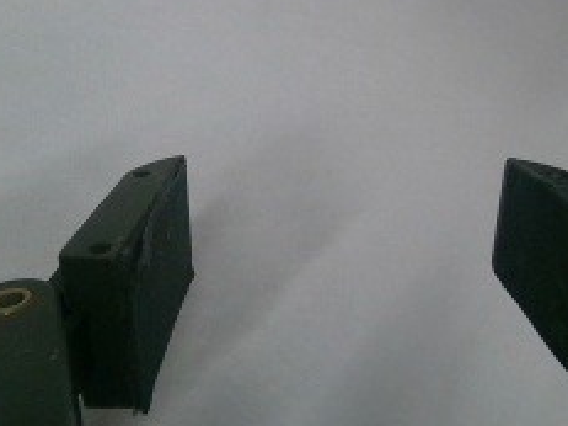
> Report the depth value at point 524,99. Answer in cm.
18.7 cm
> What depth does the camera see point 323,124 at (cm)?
15.3 cm
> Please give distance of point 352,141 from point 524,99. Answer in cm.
7.6 cm
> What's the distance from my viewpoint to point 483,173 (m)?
0.168 m
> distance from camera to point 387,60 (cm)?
16.9 cm
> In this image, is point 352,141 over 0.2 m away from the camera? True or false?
False
